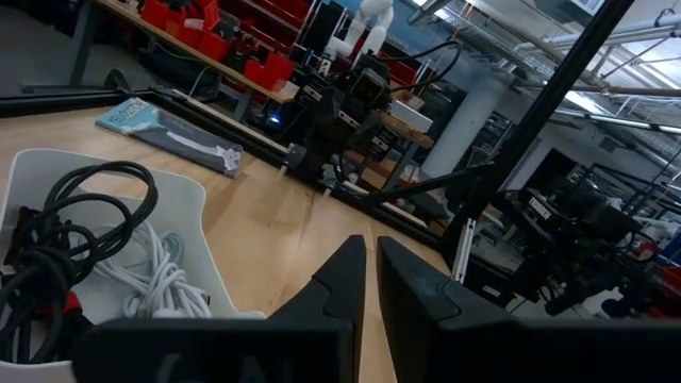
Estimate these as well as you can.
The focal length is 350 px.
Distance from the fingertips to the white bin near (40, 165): 29.3 cm.
